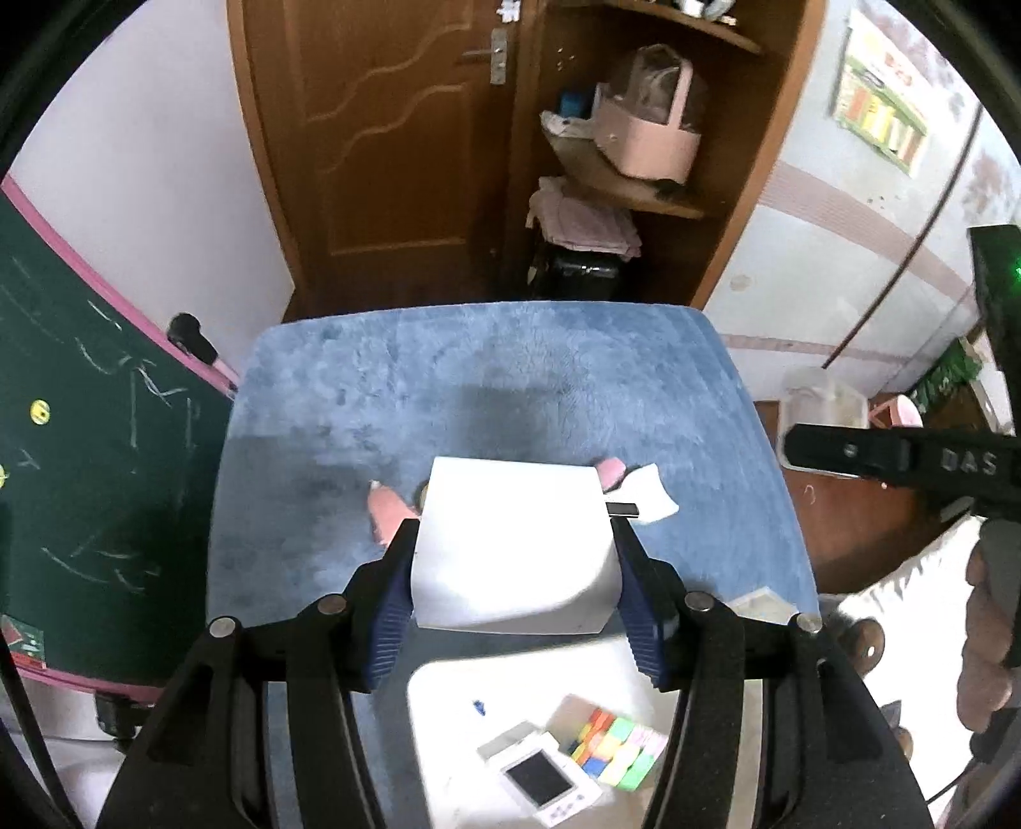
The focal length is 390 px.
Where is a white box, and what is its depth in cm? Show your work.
Position in the image: (511, 549)
Opposite edges: (416, 541), (616, 554)
Apparent size = sqrt((616 - 416)^2 + (554 - 541)^2) = 200 px
True size: about 5.4 cm
Distance = focal length * true size / apparent size = 390 * 5.4 / 200 = 10.5 cm
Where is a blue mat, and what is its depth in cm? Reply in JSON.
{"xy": [447, 383], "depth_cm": 41.6}
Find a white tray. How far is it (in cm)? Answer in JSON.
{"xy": [460, 702], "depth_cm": 26.0}
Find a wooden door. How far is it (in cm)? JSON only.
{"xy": [383, 128], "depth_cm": 86.3}
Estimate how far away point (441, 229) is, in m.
1.22
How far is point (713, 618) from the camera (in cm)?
6.8
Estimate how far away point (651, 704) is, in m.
0.26
